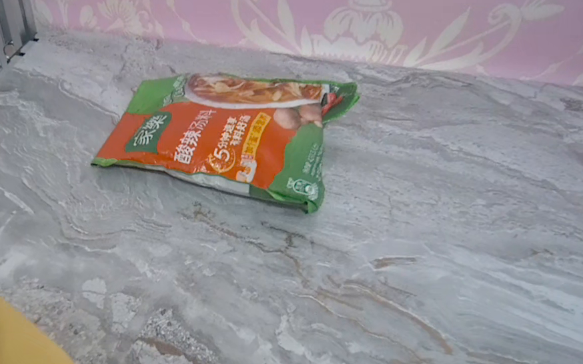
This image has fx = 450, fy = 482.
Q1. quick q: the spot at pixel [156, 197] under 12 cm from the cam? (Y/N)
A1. N.

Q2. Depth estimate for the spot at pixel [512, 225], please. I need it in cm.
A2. Around 28 cm.

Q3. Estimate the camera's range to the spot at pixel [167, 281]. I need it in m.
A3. Around 0.20 m.

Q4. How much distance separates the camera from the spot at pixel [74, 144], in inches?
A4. Around 11 in.

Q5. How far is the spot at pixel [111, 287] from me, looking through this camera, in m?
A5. Around 0.19 m.

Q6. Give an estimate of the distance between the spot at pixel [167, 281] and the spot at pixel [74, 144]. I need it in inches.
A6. Around 5 in.

